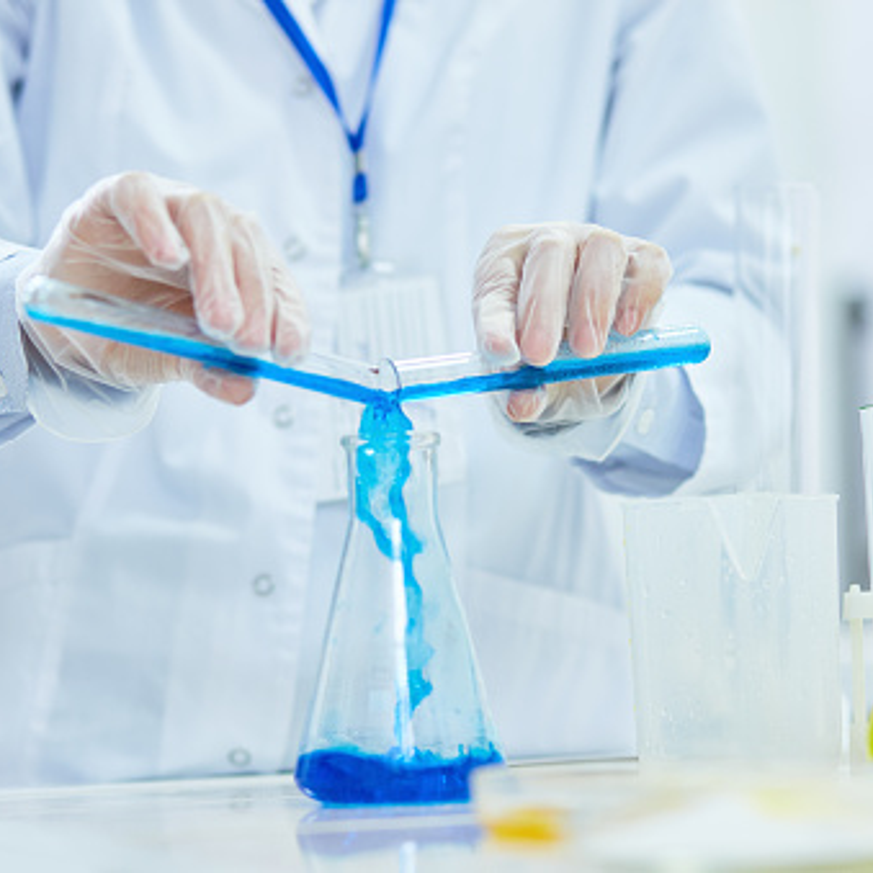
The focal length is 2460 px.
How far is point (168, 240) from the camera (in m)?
0.96
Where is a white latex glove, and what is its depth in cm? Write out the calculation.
Position in the image: (163, 276)
Edge pixels: (21, 318), (284, 266)
Span in pixels = √((284 - 21)² + (318 - 266)²) = 268 px
Real span ≈ 10.7 cm
Depth = focal length × real span / span in pixels = 2460 × 10.7 / 268 = 98.2 cm
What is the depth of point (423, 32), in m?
1.32
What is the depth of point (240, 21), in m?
1.31
